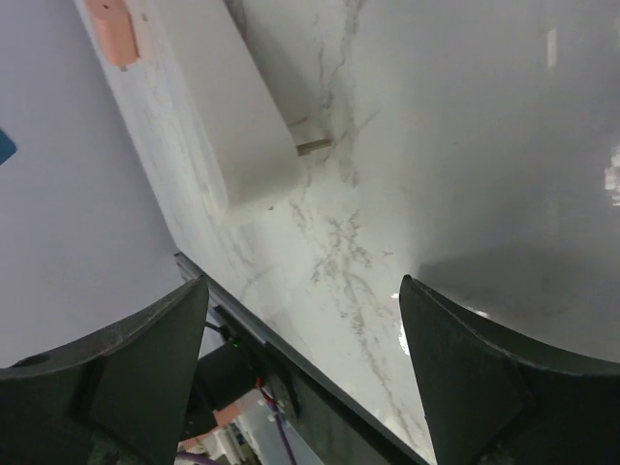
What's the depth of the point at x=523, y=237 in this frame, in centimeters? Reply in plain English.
Its depth is about 10.5 centimetres.
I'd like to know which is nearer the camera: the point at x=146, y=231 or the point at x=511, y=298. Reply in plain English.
The point at x=511, y=298 sits closer.
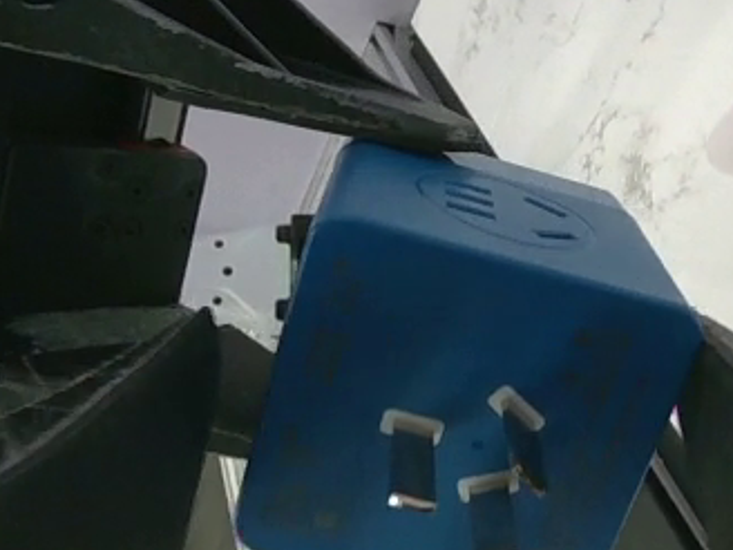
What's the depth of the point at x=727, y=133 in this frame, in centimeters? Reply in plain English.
Its depth is about 39.0 centimetres.
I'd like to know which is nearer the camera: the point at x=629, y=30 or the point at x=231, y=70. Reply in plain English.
The point at x=231, y=70 sits closer.
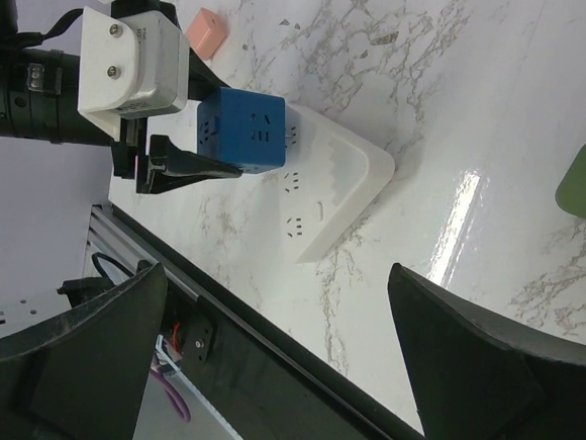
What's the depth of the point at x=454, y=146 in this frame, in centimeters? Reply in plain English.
Its depth is about 30.2 centimetres.
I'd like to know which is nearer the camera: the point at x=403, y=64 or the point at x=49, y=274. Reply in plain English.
The point at x=403, y=64 sits closer.
